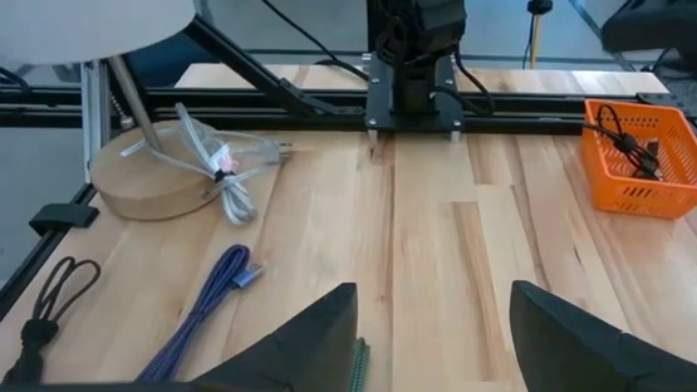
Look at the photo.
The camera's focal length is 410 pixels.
Query: If the robot picked up the orange basket @ column 666, row 199, would it need to carry it left or right to reach the wooden disc @ column 148, row 190?
A. right B. left
Result: B.
Query: Does a forward translation of 22 cm leave the gripper's fingertips short of the point level with the wooden disc @ column 148, row 190?
A. No B. Yes
Result: B.
